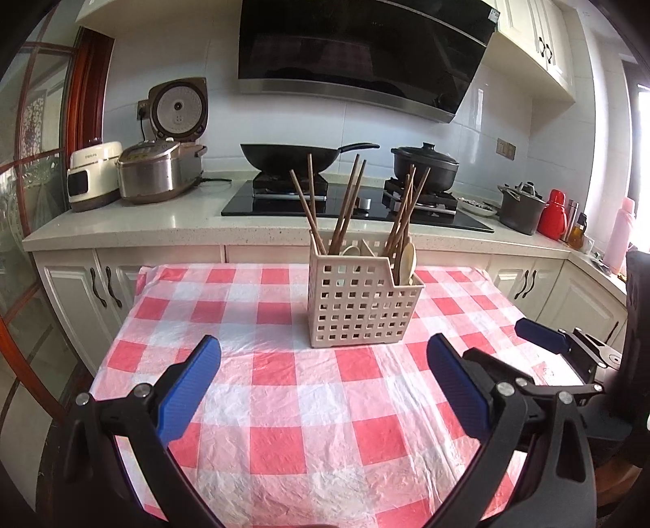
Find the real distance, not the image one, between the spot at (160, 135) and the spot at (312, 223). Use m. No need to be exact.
0.89
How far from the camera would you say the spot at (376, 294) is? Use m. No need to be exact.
0.31
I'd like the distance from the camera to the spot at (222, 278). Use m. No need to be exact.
0.47
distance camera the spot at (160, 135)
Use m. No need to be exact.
0.74
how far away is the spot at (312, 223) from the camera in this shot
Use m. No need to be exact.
0.32
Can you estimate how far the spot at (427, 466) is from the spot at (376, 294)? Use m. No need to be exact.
0.22
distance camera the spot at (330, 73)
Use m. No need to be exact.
0.70
